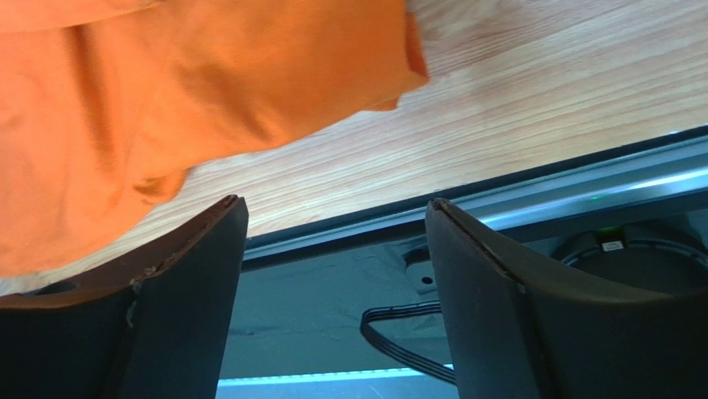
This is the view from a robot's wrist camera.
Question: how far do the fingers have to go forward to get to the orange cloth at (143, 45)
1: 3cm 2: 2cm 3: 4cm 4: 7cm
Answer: 4

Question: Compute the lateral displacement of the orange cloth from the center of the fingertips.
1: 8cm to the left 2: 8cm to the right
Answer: 1

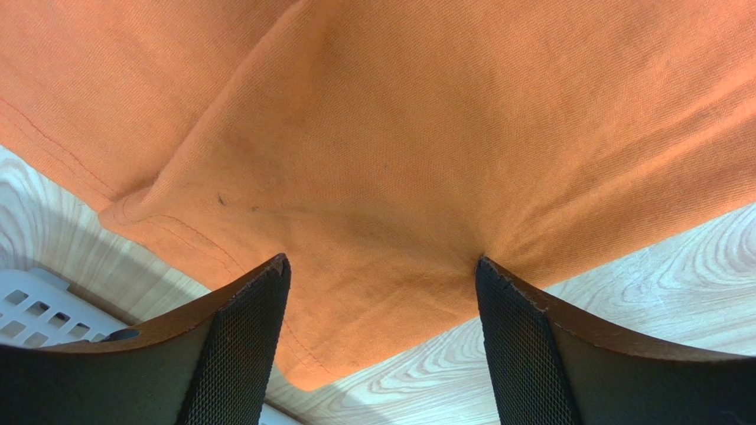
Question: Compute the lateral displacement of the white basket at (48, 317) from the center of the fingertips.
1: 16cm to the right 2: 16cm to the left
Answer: 2

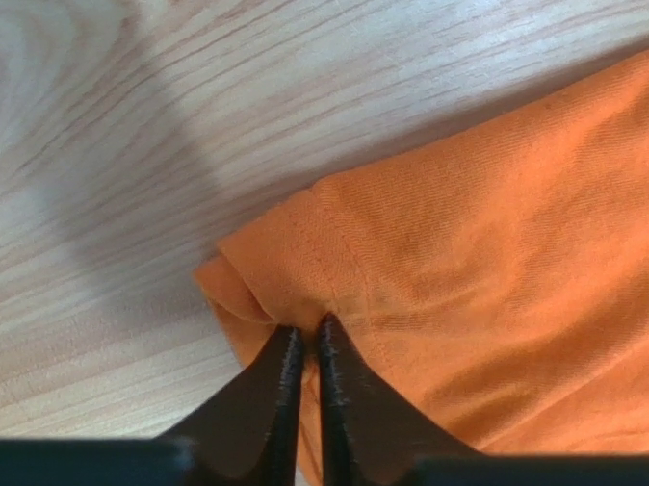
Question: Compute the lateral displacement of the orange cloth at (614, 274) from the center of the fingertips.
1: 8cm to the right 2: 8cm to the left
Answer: 1

